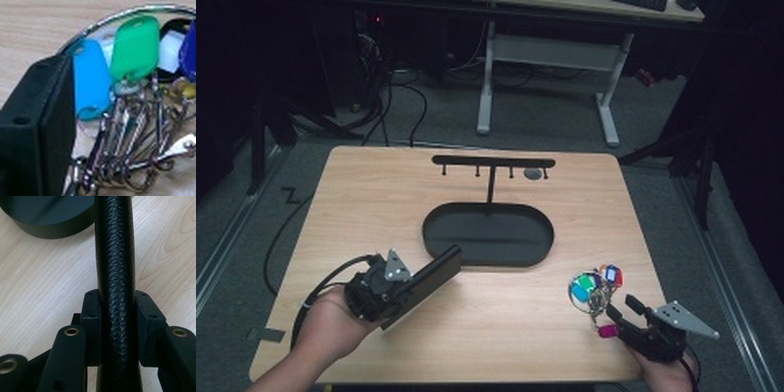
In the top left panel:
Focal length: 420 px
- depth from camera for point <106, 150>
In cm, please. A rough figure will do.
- 15 cm.
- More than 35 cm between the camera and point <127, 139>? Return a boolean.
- False
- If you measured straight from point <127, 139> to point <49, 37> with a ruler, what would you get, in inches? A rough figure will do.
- 3 in.
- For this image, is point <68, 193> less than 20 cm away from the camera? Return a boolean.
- True
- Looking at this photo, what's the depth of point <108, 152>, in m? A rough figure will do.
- 0.15 m.
